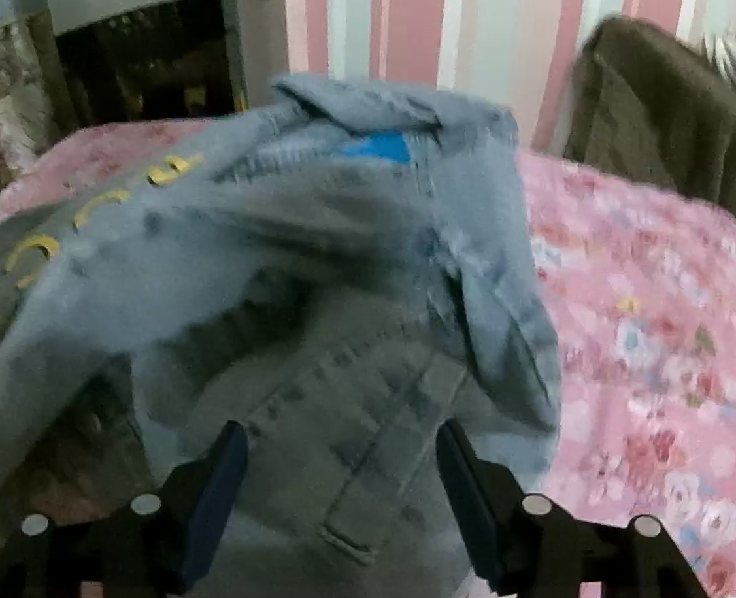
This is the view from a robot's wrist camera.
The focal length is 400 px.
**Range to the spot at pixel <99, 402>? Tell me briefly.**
It's about 17.4 cm away.

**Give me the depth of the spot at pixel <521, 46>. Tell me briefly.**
Somewhere near 67.7 cm.

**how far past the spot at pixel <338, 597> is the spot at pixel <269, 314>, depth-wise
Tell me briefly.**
Roughly 8.3 cm farther from the camera.

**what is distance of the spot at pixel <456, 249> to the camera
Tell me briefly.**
I'd estimate 21.1 cm.

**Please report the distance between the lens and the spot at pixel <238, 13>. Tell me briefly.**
Roughly 49.0 cm from the viewpoint.

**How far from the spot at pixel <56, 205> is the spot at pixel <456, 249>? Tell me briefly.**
Close to 27.2 cm.

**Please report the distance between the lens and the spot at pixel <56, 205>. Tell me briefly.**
Roughly 21.9 cm from the viewpoint.

